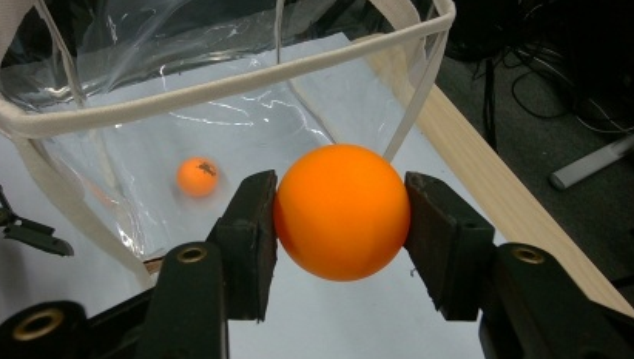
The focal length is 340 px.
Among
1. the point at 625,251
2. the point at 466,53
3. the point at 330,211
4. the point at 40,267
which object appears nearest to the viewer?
the point at 330,211

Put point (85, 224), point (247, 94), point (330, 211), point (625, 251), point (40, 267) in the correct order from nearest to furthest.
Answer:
1. point (330, 211)
2. point (85, 224)
3. point (40, 267)
4. point (247, 94)
5. point (625, 251)

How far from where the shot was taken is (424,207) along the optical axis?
83 millimetres

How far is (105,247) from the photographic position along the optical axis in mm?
194

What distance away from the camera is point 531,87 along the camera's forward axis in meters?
1.531

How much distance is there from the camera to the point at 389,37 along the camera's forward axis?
0.600ft

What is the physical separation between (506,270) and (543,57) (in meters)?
2.004

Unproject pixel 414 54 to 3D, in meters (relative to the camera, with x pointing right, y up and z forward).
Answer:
(0.075, 0.097, 0.260)

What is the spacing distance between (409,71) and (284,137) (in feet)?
0.577

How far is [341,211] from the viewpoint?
8.0cm

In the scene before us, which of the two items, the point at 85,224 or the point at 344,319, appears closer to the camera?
the point at 85,224

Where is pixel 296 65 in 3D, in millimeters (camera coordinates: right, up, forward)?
(-10, 56, 163)

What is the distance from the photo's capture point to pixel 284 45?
458 millimetres

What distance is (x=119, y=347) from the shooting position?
0.062m

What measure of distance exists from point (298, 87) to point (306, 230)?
0.378 meters

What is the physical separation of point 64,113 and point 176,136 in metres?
0.259

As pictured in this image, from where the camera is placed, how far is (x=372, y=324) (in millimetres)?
310

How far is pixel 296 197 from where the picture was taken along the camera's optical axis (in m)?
0.085

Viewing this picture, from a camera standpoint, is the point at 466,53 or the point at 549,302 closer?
the point at 549,302

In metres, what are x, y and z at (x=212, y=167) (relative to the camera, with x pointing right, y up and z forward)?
(-0.103, 0.012, 0.329)

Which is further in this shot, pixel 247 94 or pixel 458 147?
pixel 458 147

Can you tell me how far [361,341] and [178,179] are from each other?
228 mm

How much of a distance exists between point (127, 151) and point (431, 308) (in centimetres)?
35.1
